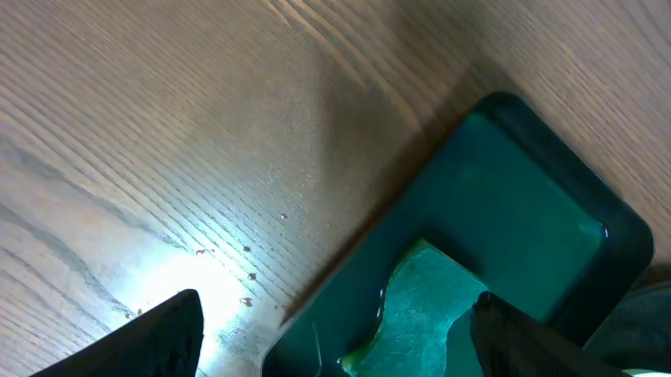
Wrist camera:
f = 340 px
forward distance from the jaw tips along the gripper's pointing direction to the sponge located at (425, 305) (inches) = 4.7
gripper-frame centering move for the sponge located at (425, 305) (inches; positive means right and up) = [2.6, -4.6]
